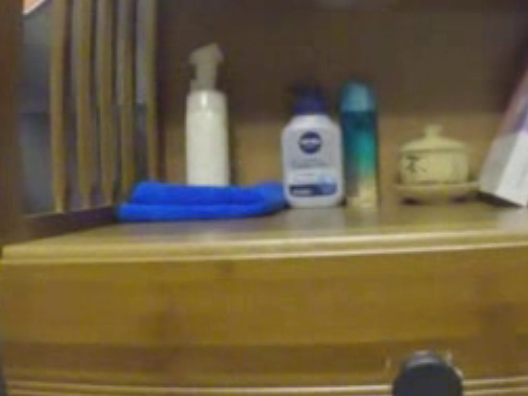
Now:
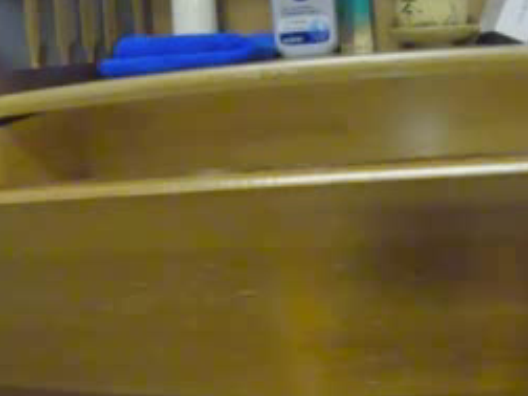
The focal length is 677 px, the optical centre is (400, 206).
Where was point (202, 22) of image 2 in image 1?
[215, 172]
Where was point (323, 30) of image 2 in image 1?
[331, 183]
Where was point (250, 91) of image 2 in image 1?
[261, 260]
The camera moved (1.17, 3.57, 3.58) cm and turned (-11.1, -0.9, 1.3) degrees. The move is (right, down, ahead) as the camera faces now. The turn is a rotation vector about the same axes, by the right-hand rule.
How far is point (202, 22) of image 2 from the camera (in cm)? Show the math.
In image 1: (215, 172)
Lens distortion: too large to triangulate
Depth by eye: about 64.1 cm
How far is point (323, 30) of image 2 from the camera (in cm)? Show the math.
In image 1: (331, 183)
Lens distortion: too large to triangulate
Depth by eye: about 65.3 cm
